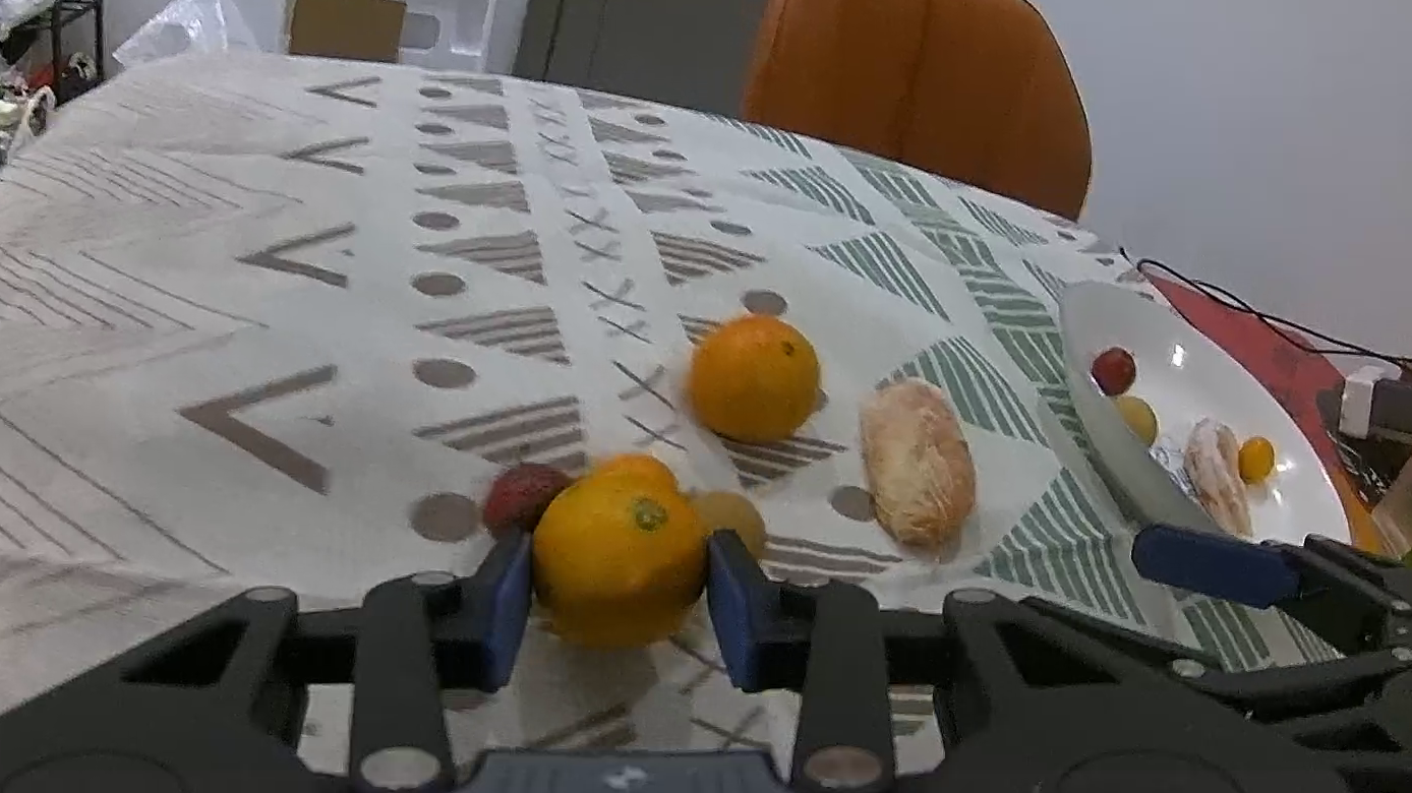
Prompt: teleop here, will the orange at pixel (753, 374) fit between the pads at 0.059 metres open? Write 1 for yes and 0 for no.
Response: 1

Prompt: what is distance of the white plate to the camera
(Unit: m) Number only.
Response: 0.336

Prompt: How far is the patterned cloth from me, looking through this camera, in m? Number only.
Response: 0.212

